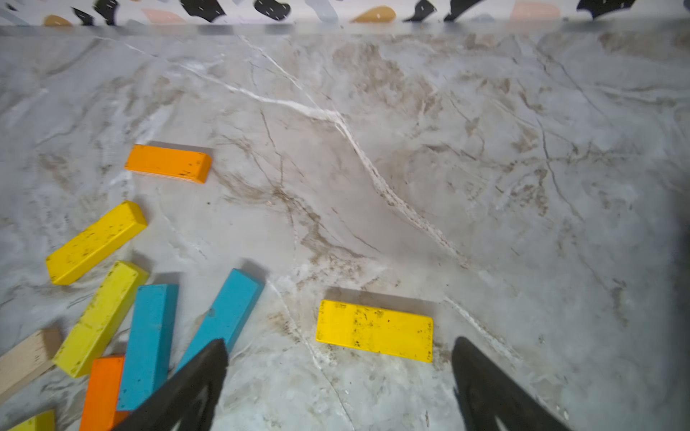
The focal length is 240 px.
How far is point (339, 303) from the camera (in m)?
0.20
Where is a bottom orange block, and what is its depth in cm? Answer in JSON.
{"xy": [109, 379], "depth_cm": 20.3}
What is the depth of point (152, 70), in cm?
31.1
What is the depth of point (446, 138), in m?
0.24
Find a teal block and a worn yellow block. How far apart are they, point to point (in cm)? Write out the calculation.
Teal block: at (147, 356), depth ≈ 20.4 cm
Worn yellow block: at (82, 347), depth ≈ 21.2 cm
Difference across the image ≈ 6.4 cm
Depth difference = 21.2 - 20.4 = 0.8 cm
Straight-line distance = √(difference across the image² + depth difference²) = √(6.4² + 0.8²) = 6.4 cm
